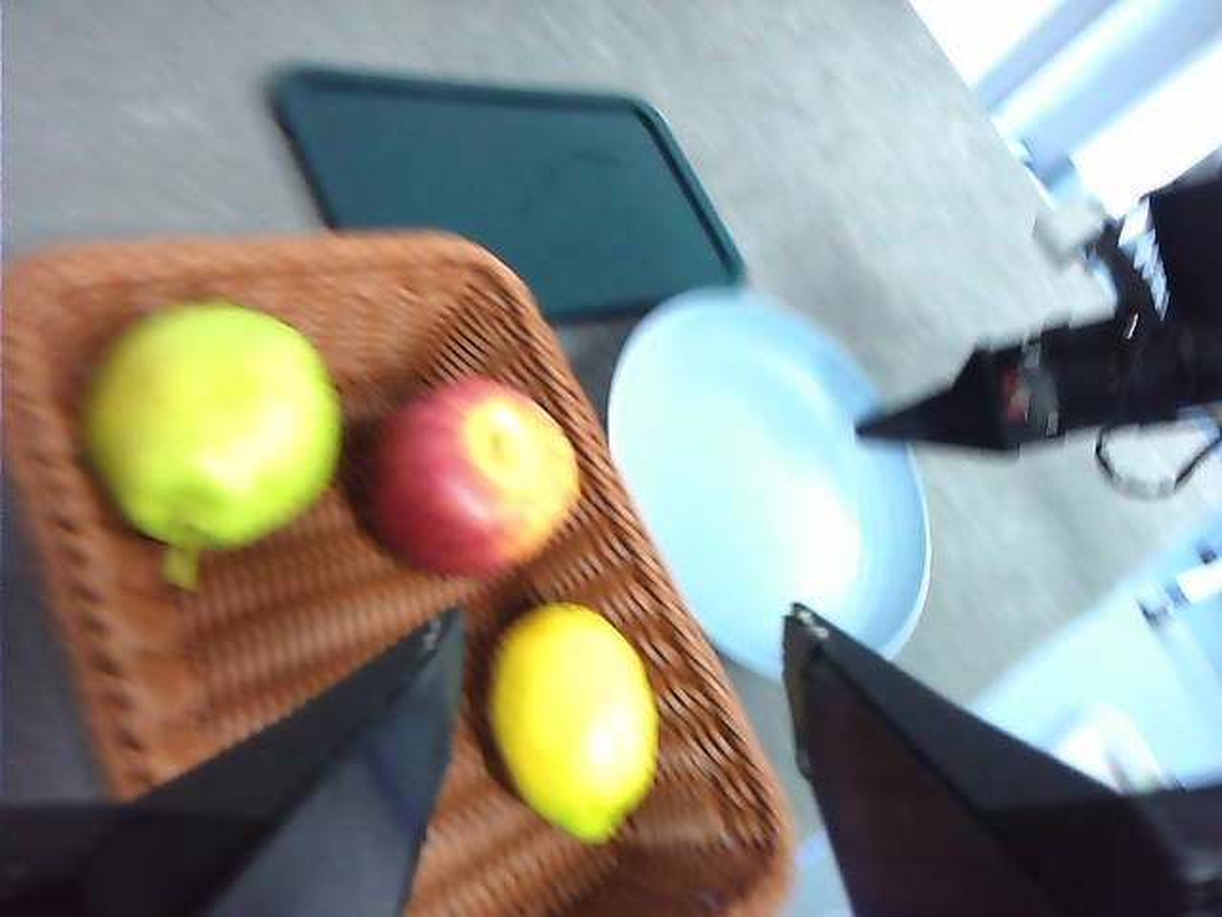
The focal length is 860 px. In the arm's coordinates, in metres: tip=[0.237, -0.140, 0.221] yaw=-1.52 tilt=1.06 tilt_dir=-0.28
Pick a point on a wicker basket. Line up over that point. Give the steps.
Wicker basket: pixel (180, 673)
Going straight down, the gripper lands at: (300, 869)
Offset right in the picture: about -0.053 m
Offset up in the picture: about 0.048 m
Picture right, in the arm's axes = (cos(yaw), sin(yaw)) = (cos(-1.52), sin(-1.52)) = (0.051, -0.999)
Picture up, in the arm's axes = (-sin(yaw), cos(yaw)) = (0.999, 0.051)
Move = offset right * picture right + offset up * picture up = -0.053 * (0.051, -0.999) + 0.048 * (0.999, 0.051) = (0.045, 0.055) m
New position = tip + move = (0.237, -0.140) + (0.045, 0.055) = (0.282, -0.085) m
Distance to move = sqrt(0.045^2 + 0.055^2) = 0.071 m
Lined up before moving (within 0.02 m)? 0.071 >= 0.02, so no
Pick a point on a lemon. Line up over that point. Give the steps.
Lemon: pixel (575, 711)
Going straight down, the gripper lands at: (300, 869)
Offset right in the picture: about 0.069 m
Offset up in the picture: about 0.047 m
Picture right, in the arm's axes = (cos(yaw), sin(yaw)) = (cos(-1.52), sin(-1.52)) = (0.051, -0.999)
Picture up, in the arm's axes = (-sin(yaw), cos(yaw)) = (0.999, 0.051)
Move = offset right * picture right + offset up * picture up = 0.069 * (0.051, -0.999) + 0.047 * (0.999, 0.051) = (0.050, -0.067) m
New position = tip + move = (0.237, -0.140) + (0.050, -0.067) = (0.287, -0.207) m
Distance to move = sqrt(0.050^2 + (-0.067)^2) = 0.084 m
Lined up before moving (within 0.02 m)? 0.084 >= 0.02, so no
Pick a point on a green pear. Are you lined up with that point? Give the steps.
Green pear: pixel (214, 428)
Going straight down, the gripper lands at: (300, 869)
Offset right in the picture: about -0.064 m
Offset up in the picture: about 0.100 m
Picture right, in the arm's axes = (cos(yaw), sin(yaw)) = (cos(-1.52), sin(-1.52)) = (0.051, -0.999)
Picture up, in the arm's axes = (-sin(yaw), cos(yaw)) = (0.999, 0.051)
Move = offset right * picture right + offset up * picture up = -0.064 * (0.051, -0.999) + 0.100 * (0.999, 0.051) = (0.097, 0.069) m
New position = tip + move = (0.237, -0.140) + (0.097, 0.069) = (0.334, -0.071) m
Distance to move = sqrt(0.097^2 + 0.069^2) = 0.119 m
Lined up (within 0.02 m)? 0.119 >= 0.02, so no
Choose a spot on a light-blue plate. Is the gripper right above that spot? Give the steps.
Light-blue plate: pixel (770, 507)
Going straight down, the gripper lands at: (300, 869)
Offset right in the picture: about 0.217 m
Offset up in the picture: about 0.204 m
Picture right, in the arm's axes = (cos(yaw), sin(yaw)) = (cos(-1.52), sin(-1.52)) = (0.051, -0.999)
Picture up, in the arm's axes = (-sin(yaw), cos(yaw)) = (0.999, 0.051)
Move = offset right * picture right + offset up * picture up = 0.217 * (0.051, -0.999) + 0.204 * (0.999, 0.051) = (0.215, -0.206) m
New position = tip + move = (0.237, -0.140) + (0.215, -0.206) = (0.452, -0.346) m
Distance to move = sqrt(0.215^2 + (-0.206)^2) = 0.298 m
Lined up (within 0.02 m)? 0.298 >= 0.02, so no
